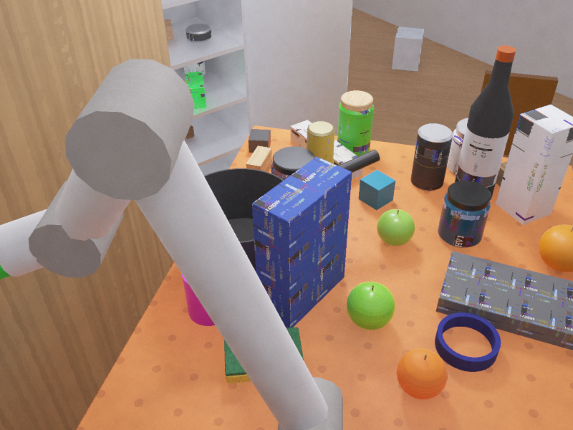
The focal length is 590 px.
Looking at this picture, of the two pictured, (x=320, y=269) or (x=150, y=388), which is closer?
(x=150, y=388)

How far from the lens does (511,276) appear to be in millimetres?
943

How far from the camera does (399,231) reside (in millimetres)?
1011

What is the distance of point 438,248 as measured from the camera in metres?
1.046

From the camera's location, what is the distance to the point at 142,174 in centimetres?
35.9

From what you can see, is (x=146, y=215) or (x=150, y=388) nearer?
(x=146, y=215)

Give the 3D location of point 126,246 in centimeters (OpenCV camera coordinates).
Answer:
(-34.9, 6.8, 127.5)

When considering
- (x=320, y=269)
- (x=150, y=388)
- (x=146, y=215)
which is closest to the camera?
(x=146, y=215)

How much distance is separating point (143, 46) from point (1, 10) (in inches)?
16.77

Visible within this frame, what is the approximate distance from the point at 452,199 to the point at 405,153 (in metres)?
0.307

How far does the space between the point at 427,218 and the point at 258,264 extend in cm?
39.9

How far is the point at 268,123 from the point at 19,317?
1344 millimetres

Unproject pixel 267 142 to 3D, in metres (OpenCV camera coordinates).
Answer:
(-0.041, -0.156, 1.271)

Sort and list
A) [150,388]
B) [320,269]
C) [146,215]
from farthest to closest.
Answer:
[320,269] > [150,388] > [146,215]

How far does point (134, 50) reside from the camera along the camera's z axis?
1178 millimetres

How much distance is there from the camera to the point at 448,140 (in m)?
1.103

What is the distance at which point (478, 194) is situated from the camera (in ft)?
3.292

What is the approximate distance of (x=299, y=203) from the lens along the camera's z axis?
797 mm

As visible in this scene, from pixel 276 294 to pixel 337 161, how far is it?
41.1cm

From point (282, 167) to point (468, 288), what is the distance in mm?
388

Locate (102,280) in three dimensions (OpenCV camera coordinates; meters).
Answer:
(-0.376, 0.134, 1.193)

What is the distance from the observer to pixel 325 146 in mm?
1111
